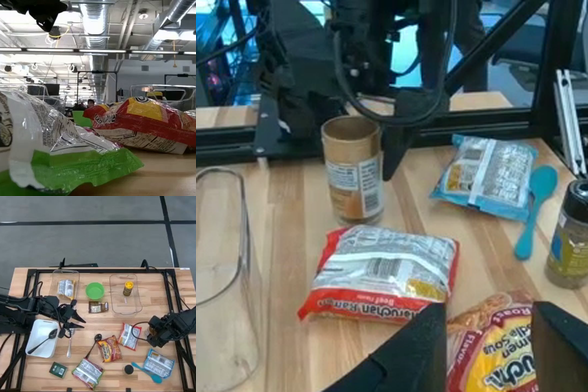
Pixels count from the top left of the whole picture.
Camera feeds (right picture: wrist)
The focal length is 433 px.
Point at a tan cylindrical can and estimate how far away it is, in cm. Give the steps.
Pixel: (351, 167)
Edges: (327, 172), (382, 165)
Apparent span = sqrt((382 - 327)**2 + (172 - 165)**2) = 55 px
Physical span ~ 5.8 cm
Depth = focal length * physical span / apparent span = 433 * 5.8 / 55 = 45.7 cm
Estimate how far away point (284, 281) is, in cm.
42.4
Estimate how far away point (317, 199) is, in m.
0.531
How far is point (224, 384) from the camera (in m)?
0.338
